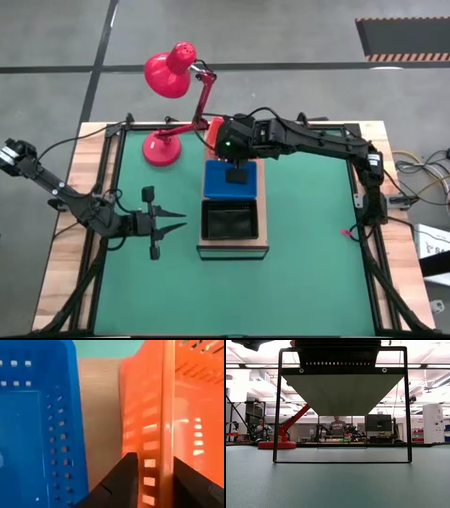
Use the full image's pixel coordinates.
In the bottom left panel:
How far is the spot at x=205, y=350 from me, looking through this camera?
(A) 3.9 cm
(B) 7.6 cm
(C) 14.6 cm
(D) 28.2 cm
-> C
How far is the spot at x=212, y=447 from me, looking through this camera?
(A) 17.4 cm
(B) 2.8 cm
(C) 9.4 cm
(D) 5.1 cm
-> A
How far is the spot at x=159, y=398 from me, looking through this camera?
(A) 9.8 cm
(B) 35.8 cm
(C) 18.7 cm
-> A
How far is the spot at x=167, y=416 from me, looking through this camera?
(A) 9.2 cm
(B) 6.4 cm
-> A
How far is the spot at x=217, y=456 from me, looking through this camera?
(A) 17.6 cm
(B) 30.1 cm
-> A
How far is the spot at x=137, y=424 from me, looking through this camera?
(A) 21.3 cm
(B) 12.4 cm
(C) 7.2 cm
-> B
